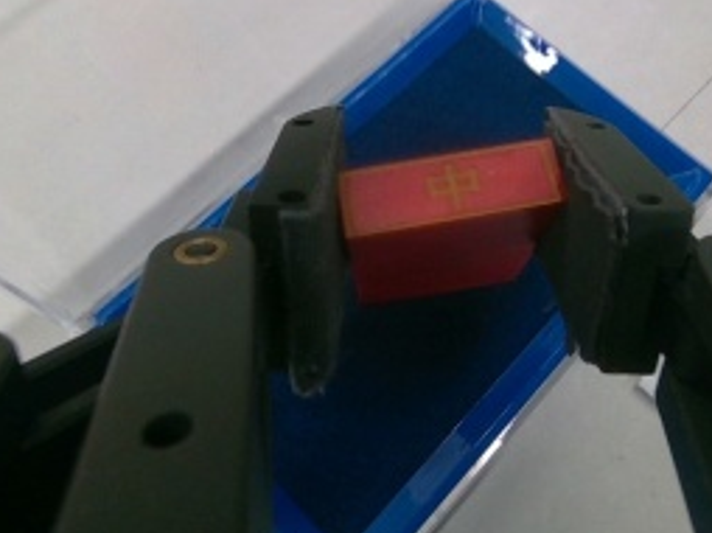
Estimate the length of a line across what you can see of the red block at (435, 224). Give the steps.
True span ≈ 3.4 cm
Endpoints: (349, 239), (559, 204)
Span in pixels = sqrt((559 - 349)^2 + (239 - 204)^2) = 213 px
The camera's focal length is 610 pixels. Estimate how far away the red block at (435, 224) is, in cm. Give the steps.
Depth = focal length * true span / span in pixels = 610 * 3.4 / 213 = 9.7 cm
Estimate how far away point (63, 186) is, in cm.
16.3
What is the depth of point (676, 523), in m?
0.139
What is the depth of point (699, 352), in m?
0.073
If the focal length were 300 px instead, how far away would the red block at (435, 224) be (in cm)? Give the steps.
Depth = focal length * true span / span in pixels = 300 * 3.4 / 213 = 4.8 cm
